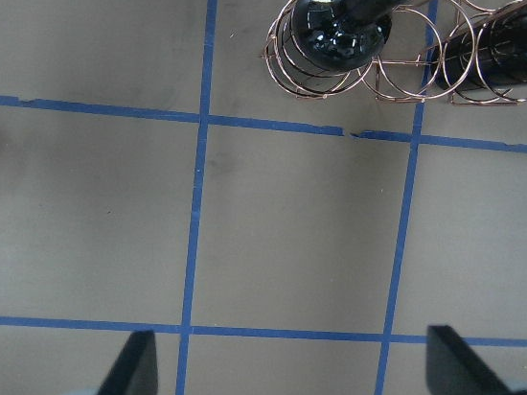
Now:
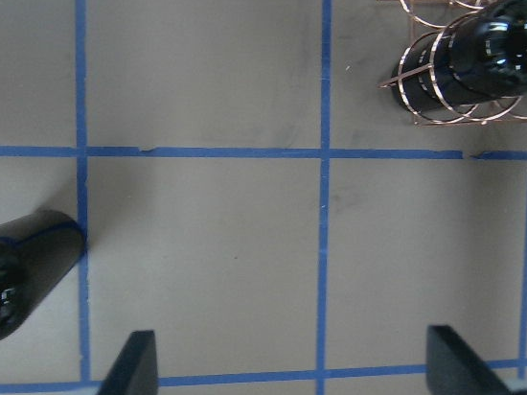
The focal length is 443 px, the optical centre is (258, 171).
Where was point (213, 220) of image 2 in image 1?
[89, 173]
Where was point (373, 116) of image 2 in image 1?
[254, 86]
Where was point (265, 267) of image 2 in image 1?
[138, 224]
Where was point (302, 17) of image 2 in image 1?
out of view
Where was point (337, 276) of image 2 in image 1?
[209, 239]
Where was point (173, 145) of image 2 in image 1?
[53, 97]
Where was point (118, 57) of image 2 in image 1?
[1, 6]
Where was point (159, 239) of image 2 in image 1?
[35, 187]
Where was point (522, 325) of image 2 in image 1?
[391, 302]
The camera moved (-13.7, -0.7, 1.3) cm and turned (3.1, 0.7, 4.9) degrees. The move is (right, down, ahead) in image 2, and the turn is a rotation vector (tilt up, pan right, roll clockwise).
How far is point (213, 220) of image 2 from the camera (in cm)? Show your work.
Match in image 1: (89, 173)
Lens distortion: small
Without the rotation = (89, 173) rotated by (-3.1, -0.7, -4.9) degrees = (84, 212)
Shift in x = 84 − 213 = -129 px
Pixels from centre = 84 − 258 = -174 px
Depth = (focal length × move right − pixels from centre × move ahead) ÷ shift = (443 × (-13.7) − (-174) × 1.3) ÷ (-129) = (-6069.1 − (-226.2)) ÷ (-129) = -5842.9 ÷ (-129) = 45.3 cm
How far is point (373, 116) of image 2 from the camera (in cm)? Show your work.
Match in image 1: (254, 86)
Lens distortion: small
Without the rotation = (254, 86) rotated by (-3.1, -0.7, -4.9) degrees = (242, 111)
Shift in x = 242 − 373 = -131 px
Pixels from centre = 242 − 258 = -16 px
Depth = (focal length × move right − pixels from centre × move ahead) ÷ shift = (443 × (-13.7) − (-16) × 1.3) ÷ (-131) = (-6069.1 − (-20.8)) ÷ (-131) = -6048.3 ÷ (-131) = 46.2 cm
